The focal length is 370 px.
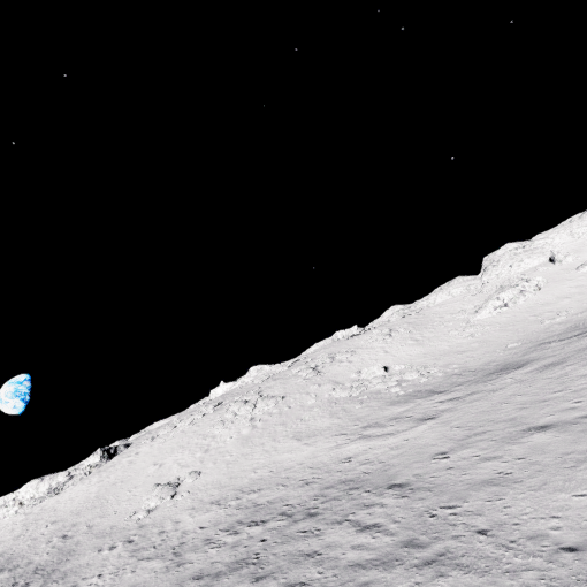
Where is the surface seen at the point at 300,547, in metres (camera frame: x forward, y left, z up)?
(13.24, -0.31, -9.27)

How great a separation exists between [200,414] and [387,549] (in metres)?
36.9

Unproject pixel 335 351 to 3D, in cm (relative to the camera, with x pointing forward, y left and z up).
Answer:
(5059, -599, -821)

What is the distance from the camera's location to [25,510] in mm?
40018

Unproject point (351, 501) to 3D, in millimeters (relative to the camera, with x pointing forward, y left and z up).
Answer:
(15190, -2491, -8793)

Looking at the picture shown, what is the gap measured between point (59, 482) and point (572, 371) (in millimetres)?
48840

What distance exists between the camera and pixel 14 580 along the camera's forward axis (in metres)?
23.5

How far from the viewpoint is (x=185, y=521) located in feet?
73.7

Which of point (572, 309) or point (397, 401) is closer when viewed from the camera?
point (397, 401)

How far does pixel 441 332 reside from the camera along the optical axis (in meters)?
45.5

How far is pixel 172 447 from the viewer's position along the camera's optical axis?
38671 mm

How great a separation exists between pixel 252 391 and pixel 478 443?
1295 inches

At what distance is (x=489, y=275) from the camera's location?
61.5 m

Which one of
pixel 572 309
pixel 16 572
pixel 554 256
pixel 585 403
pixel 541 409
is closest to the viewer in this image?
pixel 585 403

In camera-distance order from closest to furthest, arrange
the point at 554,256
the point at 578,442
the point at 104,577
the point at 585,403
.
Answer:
the point at 578,442 → the point at 585,403 → the point at 104,577 → the point at 554,256

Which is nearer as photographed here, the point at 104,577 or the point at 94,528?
the point at 104,577

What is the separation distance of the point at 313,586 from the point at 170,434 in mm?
35981

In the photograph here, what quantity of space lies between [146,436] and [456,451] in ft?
141

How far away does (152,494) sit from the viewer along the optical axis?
29.0m

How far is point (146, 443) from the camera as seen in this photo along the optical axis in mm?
44367

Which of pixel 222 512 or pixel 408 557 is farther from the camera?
pixel 222 512

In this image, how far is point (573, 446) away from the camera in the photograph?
485 inches

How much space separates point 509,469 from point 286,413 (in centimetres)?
2436
